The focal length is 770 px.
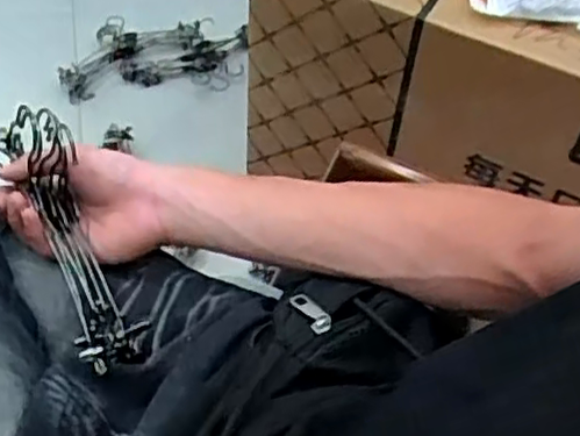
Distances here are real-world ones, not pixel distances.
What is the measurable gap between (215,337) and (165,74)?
3.266ft

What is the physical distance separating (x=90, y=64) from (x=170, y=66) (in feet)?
0.48

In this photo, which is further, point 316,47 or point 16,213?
point 316,47

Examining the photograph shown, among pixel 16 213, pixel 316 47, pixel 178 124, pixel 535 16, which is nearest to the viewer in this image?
pixel 16 213

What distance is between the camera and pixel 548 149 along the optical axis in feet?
2.92

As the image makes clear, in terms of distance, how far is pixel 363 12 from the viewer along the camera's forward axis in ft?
2.85

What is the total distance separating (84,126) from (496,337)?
1.11 meters

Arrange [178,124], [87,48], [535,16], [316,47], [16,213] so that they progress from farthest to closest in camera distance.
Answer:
[87,48]
[178,124]
[316,47]
[535,16]
[16,213]

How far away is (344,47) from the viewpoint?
3.028 feet

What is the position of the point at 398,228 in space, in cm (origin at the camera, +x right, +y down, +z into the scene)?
(7.2, 0.7, 51.9)

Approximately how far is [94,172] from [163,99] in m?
0.91

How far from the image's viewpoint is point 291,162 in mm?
1113

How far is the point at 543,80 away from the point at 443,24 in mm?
122

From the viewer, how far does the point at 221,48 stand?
4.713ft

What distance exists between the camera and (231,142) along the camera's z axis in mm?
1488

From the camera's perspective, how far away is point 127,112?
1.42 m

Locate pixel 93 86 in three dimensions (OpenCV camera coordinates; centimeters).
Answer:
(-35.7, -23.9, 138.2)

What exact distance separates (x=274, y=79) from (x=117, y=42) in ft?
1.76

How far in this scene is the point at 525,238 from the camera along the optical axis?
480 millimetres

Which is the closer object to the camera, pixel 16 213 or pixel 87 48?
pixel 16 213

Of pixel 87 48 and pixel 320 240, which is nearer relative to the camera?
pixel 320 240

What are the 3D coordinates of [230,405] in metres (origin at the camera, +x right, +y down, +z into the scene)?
(-0.035, 0.110, 0.456)

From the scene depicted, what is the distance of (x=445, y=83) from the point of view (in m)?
0.89
